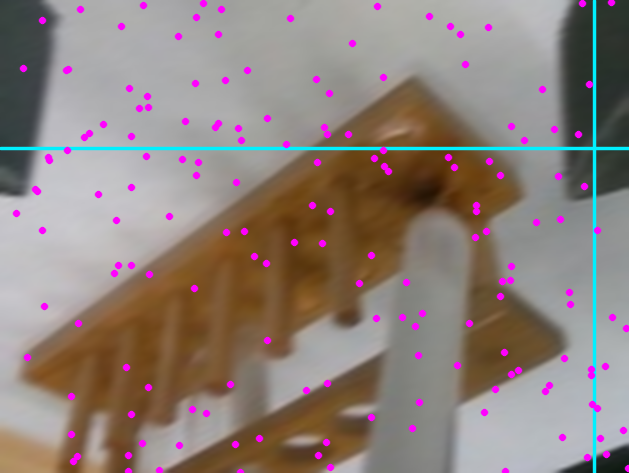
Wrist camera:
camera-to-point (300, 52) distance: 0.26 m
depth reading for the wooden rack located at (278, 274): 0.29 m
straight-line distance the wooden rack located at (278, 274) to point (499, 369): 0.08 m
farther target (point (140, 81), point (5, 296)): point (5, 296)
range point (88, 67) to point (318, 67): 0.08 m
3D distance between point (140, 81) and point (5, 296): 0.14 m
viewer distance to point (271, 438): 0.29 m
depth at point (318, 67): 0.27 m
